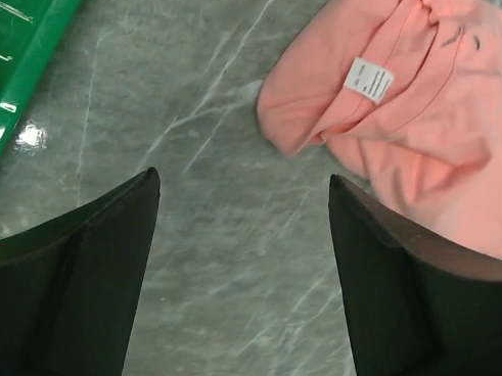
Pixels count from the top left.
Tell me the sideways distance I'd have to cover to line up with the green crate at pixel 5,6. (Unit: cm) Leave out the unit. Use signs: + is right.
-14.2
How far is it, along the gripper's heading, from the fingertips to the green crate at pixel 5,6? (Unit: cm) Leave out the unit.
11.9
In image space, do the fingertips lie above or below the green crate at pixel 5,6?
below
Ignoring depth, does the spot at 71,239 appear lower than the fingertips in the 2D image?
yes
